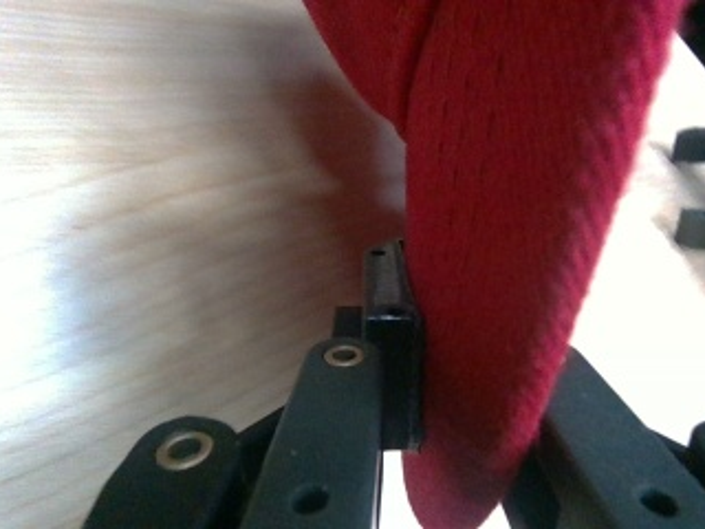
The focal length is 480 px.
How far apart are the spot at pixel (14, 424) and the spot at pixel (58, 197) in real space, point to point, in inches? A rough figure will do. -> ~2 inches
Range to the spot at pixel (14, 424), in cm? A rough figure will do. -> ~11 centimeters
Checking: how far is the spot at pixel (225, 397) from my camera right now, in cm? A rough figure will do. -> ~13 centimeters
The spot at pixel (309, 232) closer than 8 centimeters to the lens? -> No
